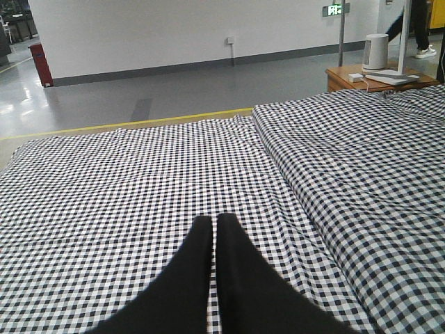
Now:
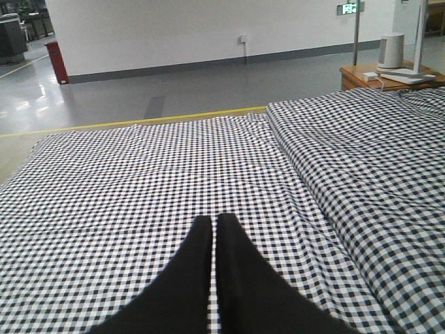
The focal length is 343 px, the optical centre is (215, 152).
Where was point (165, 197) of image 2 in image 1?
[149, 204]
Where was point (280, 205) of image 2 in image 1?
[266, 210]
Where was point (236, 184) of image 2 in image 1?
[222, 189]
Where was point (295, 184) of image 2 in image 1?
[281, 188]
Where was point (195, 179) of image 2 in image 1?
[180, 184]
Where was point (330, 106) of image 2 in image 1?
[316, 108]
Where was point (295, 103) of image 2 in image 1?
[281, 105]
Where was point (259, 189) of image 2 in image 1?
[245, 194]
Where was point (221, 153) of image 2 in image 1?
[207, 157]
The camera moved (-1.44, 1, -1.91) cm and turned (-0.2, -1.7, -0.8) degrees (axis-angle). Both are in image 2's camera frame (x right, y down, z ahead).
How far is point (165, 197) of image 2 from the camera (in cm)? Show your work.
Same point in image 1: (149, 204)
Lens distortion: small
Without the rotation = (149, 204) rotated by (0.2, 1.7, 0.8) degrees = (159, 202)
Shift in x = 159 - 165 = -6 px, too small to triangulate
Depth ~ 97.4 cm
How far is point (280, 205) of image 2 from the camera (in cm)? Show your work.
Same point in image 1: (266, 210)
Lens distortion: small
Without the rotation = (266, 210) rotated by (0.2, 1.7, 0.8) degrees = (276, 210)
Shift in y = 210 - 205 = 5 px, too small to triangulate
Depth ~ 88.0 cm
